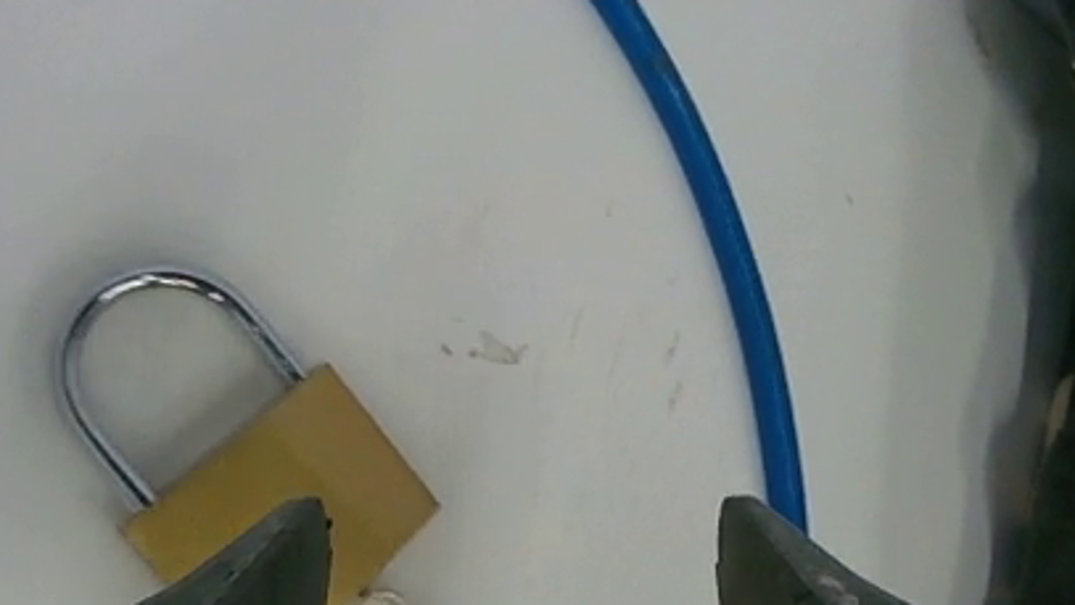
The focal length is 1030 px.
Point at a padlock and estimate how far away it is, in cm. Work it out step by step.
Pixel: (318, 445)
Endpoints: (80, 307), (364, 591)
Size in pixels = √((364 − 80)² + (591 − 307)²) = 402 px
True size ≈ 9.9 cm
Distance = focal length × true size / size in pixels = 1030 × 9.9 / 402 = 25.4 cm
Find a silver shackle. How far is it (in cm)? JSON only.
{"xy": [146, 278], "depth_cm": 25.9}
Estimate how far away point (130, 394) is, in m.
0.26
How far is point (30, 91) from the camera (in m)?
0.25
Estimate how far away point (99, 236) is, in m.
0.26
